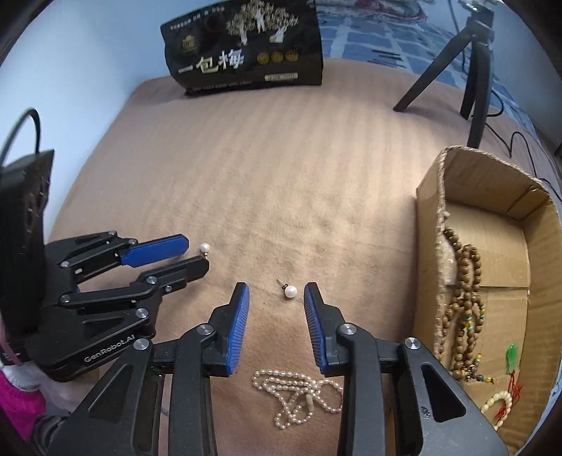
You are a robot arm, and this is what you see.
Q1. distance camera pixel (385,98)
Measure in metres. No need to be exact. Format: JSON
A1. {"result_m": 0.22}

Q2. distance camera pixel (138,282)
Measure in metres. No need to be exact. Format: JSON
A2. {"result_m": 0.11}

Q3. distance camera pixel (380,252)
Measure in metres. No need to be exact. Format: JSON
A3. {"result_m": 0.15}

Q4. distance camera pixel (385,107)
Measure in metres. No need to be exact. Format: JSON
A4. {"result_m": 0.22}

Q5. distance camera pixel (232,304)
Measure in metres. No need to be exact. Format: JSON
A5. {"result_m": 0.10}

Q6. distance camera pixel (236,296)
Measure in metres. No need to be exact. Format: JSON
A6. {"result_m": 0.11}

